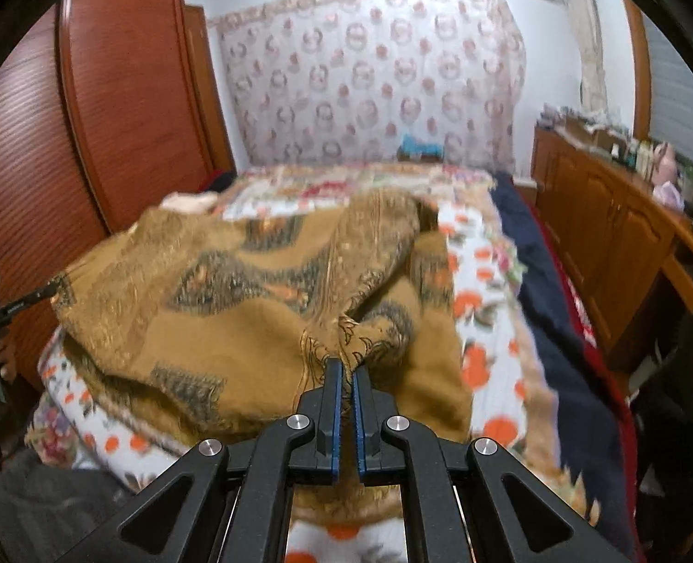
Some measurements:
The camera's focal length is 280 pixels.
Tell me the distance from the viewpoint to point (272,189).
134.9 cm
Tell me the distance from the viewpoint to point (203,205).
50.6 cm
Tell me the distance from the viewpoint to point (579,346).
43.0 cm
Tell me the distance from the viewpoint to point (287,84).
179.2 cm
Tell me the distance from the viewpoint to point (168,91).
91.9 cm
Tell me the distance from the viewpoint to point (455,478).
5.9 cm
